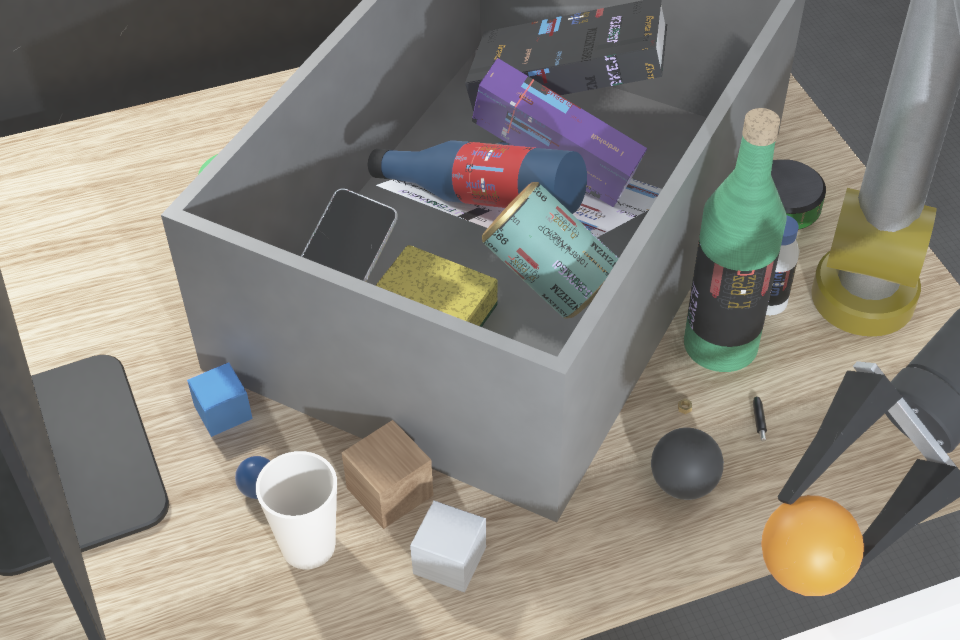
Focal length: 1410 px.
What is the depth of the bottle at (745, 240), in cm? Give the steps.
Real size ≈ 7.5 cm
Opposite edges: (700, 231), (780, 247)
Size in the image = sqrt((780 - 700)^2 + (247 - 231)^2) = 82 px
Depth = focal length * real size / size in the image = 1410 * 7.5 / 82 = 129.0 cm
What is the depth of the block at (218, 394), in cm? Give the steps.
Real size ≈ 5.9 cm
Opposite edges: (208, 371), (232, 427)
Size in the image = sqrt((232 - 208)^2 + (427 - 371)^2) = 61 px
Depth = focal length * real size / size in the image = 1410 * 5.9 / 61 = 136.4 cm
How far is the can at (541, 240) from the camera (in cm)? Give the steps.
Real size ≈ 10.9 cm
Opposite edges: (506, 208), (596, 292)
Size in the image = sqrt((596 - 506)^2 + (292 - 208)^2) = 123 px
Depth = focal length * real size / size in the image = 1410 * 10.9 / 123 = 125.0 cm
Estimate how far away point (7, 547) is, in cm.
128.0
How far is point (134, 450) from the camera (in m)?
1.35
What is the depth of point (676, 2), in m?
1.57
